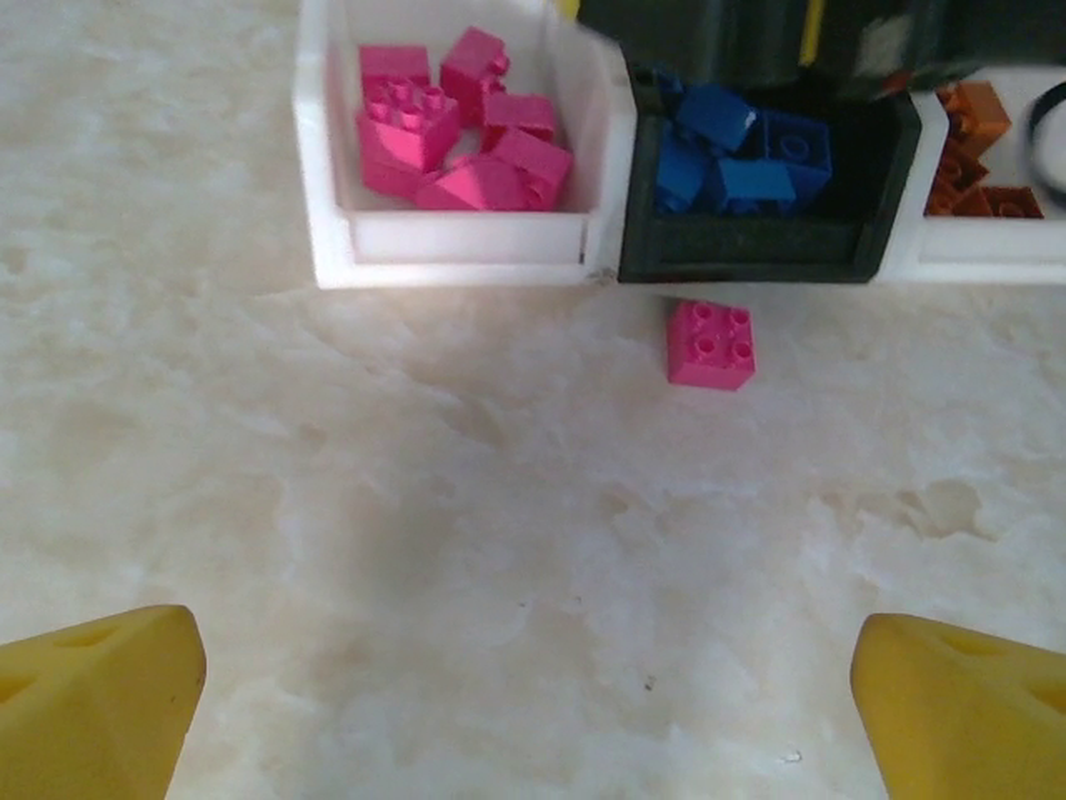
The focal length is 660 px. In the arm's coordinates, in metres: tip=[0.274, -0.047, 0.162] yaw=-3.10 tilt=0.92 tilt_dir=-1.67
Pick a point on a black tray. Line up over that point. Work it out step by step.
Black tray: pixel (750, 257)
Going straight down, the gripper lands at: (449, 689)
Error right in the picture ≈ 0.115 m
Error up in the picture ≈ 0.167 m
Picture right, in the arm's axes = (cos(yaw), sin(yaw)) = (cos(-3.10), sin(-3.10)) = (-0.999, -0.042)
Picture up, in the arm's axes = (-sin(yaw), cos(yaw)) = (0.042, -0.999)
Move = error right × picture right + error up × picture up = 0.115 × (-0.999, -0.042) + 0.167 × (0.042, -0.999) = (-0.108, -0.172) m
Goal = tip + move = (0.274, -0.047) + (-0.108, -0.172) = (0.166, -0.219) m
Distance to move = √((-0.108)² + (-0.172)²) = 0.203 m
Lined up before moving (within 0.02 m)? 0.203 ≥ 0.02, so no
